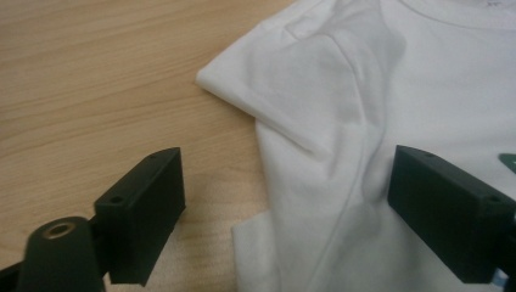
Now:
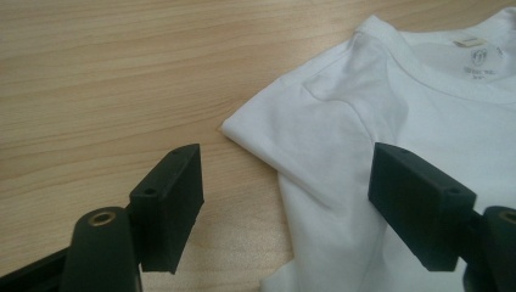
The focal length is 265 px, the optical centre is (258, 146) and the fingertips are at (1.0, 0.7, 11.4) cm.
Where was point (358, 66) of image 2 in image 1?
[346, 1]
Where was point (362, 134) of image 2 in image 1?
[343, 67]
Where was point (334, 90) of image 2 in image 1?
[318, 30]
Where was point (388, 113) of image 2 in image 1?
[376, 42]
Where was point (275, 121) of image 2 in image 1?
[251, 65]
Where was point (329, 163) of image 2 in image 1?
[309, 104]
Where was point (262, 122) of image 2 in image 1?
[238, 69]
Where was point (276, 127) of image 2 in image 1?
[251, 70]
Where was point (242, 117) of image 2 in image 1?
[218, 65]
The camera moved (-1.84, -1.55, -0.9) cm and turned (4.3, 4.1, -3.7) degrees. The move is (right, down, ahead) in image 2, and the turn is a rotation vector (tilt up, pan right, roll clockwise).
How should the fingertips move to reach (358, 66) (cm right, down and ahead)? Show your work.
Same point in image 1: (346, 1)
Lens distortion: small
With the camera's turn undone = (346, 1) rotated by (-4.3, -4.1, 3.7) degrees = (331, 34)
Shift in y = 34 - 66 = -32 px
Pixels from centre = 34 - 146 = -112 px
Depth = (focal length × move down - pixels from centre × move ahead) / shift = (265 × (-1.55) - (-112) × (-0.9)) / (-32) = (-410.75 - 100.8) / (-32) = -511.55 / (-32) = 16.0 cm
Right of the camera = (x - centre x) × depth / focal length = (358 - 258) × 16.0 / 265 = 6.0 cm
Down from the camera = (y - centre y) × depth / focal length = (66 - 146) × 16.0 / 265 = -4.8 cm
Offset = (right, down, depth) - fingertips = (6.0, -4.8, 16.0) - (1.0, 0.7, 11.4) = (5.0, -5.5, 4.6) cm
Would the fingertips close on that exact spot? no
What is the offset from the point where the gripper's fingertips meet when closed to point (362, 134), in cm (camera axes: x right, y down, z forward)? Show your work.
Same point in image 1: (343, 67)
Lens distortion: small
With the camera's turn undone = (343, 67) rotated by (-4.3, -4.1, 3.7) degrees = (325, 94)
Shift in y = 94 - 134 = -40 px
Pixels from centre = 94 - 146 = -52 px
Depth = (focal length × move down - pixels from centre × move ahead) / shift = (265 × (-1.55) - (-52) × (-0.9)) / (-40) = (-410.75 - 46.8) / (-40) = -457.55 / (-40) = 11.4 cm
Right of the camera = (x - centre x) × depth / focal length = (362 - 258) × 11.4 / 265 = 4.5 cm
Down from the camera = (y - centre y) × depth / focal length = (134 - 146) × 11.4 / 265 = -0.5 cm
Offset = (right, down, depth) - fingertips = (4.5, -0.5, 11.4) - (1.0, 0.7, 11.4) = (3.5, -1.2, 0.0) cm
Would the fingertips close on that exact spot? maybe
